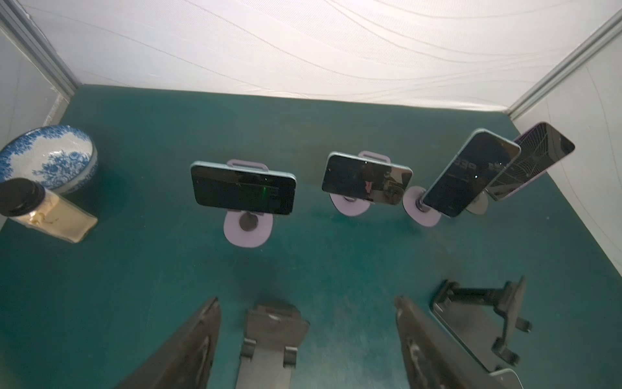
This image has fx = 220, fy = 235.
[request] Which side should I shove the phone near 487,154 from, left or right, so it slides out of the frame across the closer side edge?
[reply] left
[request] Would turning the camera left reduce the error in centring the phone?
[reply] no
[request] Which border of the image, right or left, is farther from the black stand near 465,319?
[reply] left
